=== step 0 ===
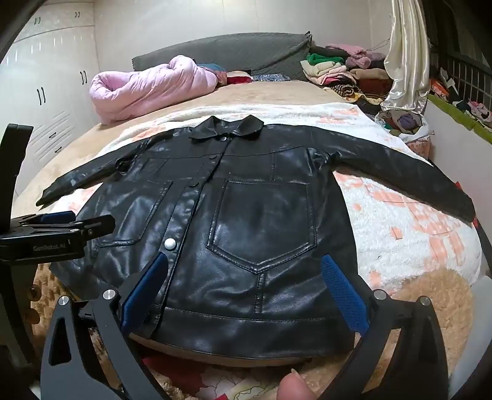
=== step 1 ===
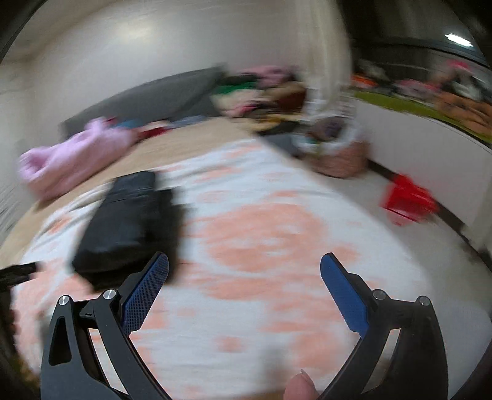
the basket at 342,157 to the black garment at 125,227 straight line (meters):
1.40
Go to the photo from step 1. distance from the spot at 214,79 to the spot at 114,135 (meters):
1.28
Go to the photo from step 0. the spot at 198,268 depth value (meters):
0.20
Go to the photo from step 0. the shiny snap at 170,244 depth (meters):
0.22
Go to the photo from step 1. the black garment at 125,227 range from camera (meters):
0.25
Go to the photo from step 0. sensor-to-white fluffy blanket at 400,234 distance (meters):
0.21
